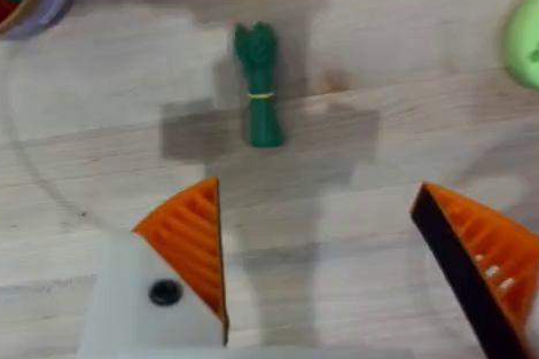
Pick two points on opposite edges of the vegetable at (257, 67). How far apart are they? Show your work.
True size ≈ 9.8 cm
Endpoints: (254, 24), (263, 147)
Size in pixels = sqrt((263 - 254)^2 + (147 - 24)^2) = 123 px
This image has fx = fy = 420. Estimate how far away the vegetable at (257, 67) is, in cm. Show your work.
Distance = focal length * true size / size in pixels = 420 * 9.8 / 123 = 33.5 cm
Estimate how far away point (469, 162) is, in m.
0.372
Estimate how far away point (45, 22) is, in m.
0.327
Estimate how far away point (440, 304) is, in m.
0.408
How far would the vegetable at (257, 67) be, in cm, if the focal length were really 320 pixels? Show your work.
Distance = focal length * true size / size in pixels = 320 * 9.8 / 123 = 25.5 cm
